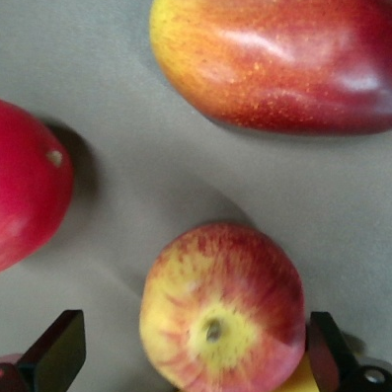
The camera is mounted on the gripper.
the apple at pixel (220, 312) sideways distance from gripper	right 1.0 centimetres
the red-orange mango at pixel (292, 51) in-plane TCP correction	right 3.7 centimetres, up 11.5 centimetres
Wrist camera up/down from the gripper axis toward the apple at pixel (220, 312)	up
